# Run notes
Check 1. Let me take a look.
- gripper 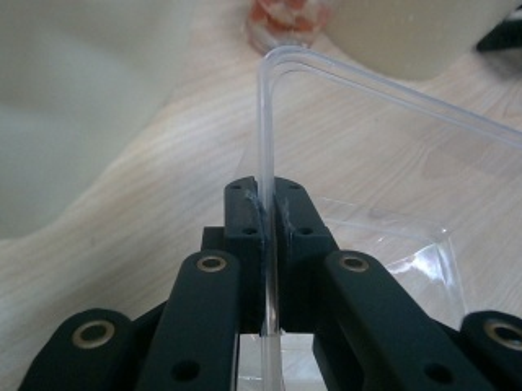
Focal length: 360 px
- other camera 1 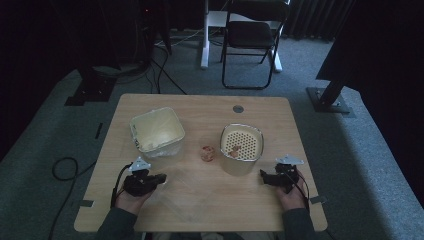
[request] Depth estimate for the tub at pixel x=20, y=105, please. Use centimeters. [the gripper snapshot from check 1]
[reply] 9.0 centimeters
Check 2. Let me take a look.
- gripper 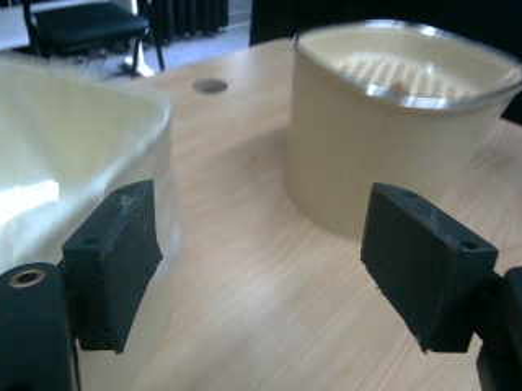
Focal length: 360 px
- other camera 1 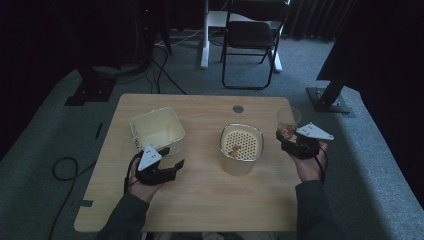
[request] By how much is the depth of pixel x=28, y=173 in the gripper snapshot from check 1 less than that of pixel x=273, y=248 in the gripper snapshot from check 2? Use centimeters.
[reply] 17.1 centimeters
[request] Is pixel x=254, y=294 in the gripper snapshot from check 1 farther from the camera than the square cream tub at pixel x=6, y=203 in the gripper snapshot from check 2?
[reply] nope
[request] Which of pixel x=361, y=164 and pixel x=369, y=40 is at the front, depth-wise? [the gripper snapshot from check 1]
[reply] pixel x=361, y=164
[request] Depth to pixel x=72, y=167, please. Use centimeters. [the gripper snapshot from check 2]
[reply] 20.3 centimeters
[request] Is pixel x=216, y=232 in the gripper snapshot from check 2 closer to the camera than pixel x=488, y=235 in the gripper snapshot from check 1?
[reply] nope
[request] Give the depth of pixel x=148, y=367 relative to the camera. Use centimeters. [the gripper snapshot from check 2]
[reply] 20.5 centimeters
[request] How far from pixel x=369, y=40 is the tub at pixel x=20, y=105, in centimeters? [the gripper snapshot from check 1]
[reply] 23.8 centimeters
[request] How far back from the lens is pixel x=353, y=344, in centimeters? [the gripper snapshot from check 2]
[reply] 23.1 centimeters
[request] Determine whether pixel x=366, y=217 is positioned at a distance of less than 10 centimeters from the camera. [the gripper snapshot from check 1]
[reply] nope
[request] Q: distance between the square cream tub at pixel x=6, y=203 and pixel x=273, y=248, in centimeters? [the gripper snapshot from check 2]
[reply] 19.6 centimeters
